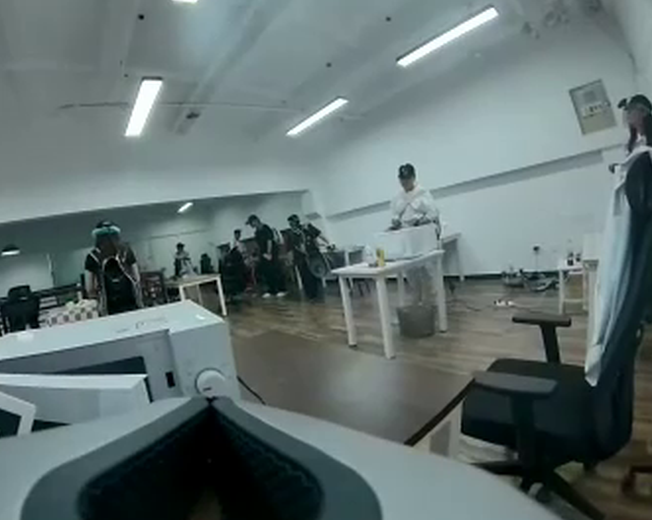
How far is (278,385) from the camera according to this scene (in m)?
0.73

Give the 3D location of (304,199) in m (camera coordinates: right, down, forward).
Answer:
(-0.419, -1.251, 6.252)

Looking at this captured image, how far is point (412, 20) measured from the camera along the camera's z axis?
321.7 centimetres

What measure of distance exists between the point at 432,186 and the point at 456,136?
31.25 inches

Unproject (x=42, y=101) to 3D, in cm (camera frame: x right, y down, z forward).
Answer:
(-348.5, -218.3, 240.8)

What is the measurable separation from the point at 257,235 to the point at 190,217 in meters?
1.29

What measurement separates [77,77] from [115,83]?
1.626 ft

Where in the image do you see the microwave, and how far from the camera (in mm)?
(107, 347), 294 mm

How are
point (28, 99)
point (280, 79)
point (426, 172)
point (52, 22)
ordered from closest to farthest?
point (52, 22), point (28, 99), point (280, 79), point (426, 172)

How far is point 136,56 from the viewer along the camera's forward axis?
255.1 cm

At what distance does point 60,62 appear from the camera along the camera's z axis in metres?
2.06

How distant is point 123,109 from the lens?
3.32 meters

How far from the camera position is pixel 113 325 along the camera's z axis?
39.4 centimetres

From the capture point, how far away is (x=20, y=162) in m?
2.66

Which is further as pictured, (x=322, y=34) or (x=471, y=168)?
(x=471, y=168)

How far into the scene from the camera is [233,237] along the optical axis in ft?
17.92

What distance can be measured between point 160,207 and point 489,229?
5228 mm

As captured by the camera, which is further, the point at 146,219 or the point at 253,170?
the point at 253,170
